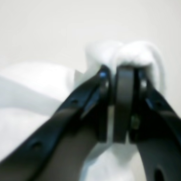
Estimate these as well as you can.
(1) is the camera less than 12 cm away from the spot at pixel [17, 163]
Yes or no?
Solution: yes
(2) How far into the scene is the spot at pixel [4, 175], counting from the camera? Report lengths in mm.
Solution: 56 mm
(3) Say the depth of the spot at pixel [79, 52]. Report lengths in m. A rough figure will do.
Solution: 0.37 m
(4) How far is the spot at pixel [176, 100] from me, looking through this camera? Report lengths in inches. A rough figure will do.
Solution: 15 in
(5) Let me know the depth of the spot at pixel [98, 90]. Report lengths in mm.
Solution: 98 mm
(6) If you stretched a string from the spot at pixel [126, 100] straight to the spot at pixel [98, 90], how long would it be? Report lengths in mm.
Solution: 15 mm
